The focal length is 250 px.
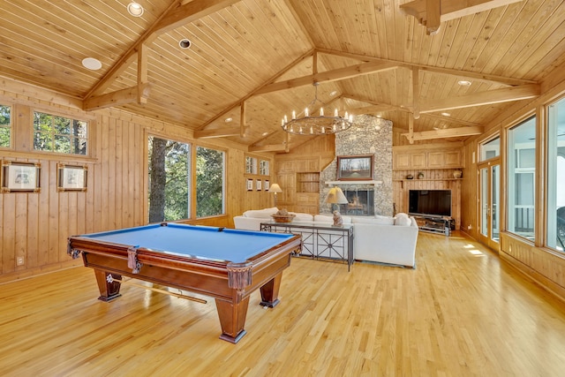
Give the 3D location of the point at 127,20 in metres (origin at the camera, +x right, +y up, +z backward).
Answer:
(-2.10, 2.27, -3.36)

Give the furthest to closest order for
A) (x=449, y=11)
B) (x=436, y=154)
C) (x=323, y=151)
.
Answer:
(x=323, y=151)
(x=436, y=154)
(x=449, y=11)

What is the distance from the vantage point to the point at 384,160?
892 cm

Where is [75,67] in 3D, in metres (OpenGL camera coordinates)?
(-3.19, 1.86, -3.82)

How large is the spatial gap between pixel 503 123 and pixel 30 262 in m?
8.89

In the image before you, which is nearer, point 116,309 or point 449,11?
point 449,11

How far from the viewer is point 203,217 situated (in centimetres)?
707

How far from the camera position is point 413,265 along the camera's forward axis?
4.34 meters

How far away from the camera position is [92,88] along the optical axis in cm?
432

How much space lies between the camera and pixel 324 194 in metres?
9.84

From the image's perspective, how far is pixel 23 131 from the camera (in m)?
3.78

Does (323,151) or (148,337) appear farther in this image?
(323,151)

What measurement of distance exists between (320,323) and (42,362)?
236 centimetres

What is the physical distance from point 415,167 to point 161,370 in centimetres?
919

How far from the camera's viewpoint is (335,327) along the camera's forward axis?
2484 mm

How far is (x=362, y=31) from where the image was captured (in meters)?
3.84

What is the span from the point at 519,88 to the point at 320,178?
261 inches

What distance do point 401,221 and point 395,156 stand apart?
5.36 meters

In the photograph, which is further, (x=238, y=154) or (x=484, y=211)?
(x=238, y=154)

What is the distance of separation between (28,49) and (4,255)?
2935 millimetres

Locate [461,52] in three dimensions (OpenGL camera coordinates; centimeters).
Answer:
(258, 196, -358)

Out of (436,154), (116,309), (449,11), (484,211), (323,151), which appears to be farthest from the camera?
(323,151)

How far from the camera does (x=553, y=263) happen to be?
10.9 feet
